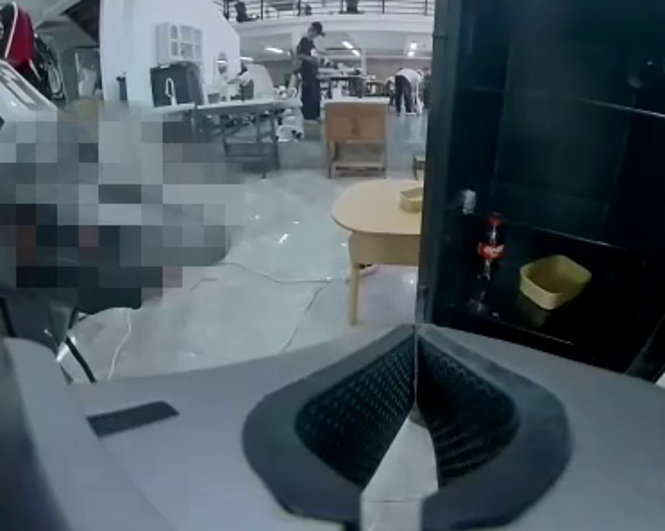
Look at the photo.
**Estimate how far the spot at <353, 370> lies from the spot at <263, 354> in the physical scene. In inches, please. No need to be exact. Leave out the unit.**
41

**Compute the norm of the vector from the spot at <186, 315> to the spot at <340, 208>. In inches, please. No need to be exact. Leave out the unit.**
34

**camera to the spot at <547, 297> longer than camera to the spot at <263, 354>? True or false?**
false

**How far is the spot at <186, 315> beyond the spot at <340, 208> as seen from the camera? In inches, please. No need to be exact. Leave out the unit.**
12

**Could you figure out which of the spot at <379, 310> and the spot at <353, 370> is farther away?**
spot at <379, 310>

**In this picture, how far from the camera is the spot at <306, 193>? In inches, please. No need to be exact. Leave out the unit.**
92

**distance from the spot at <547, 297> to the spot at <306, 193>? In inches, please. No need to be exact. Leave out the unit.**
83

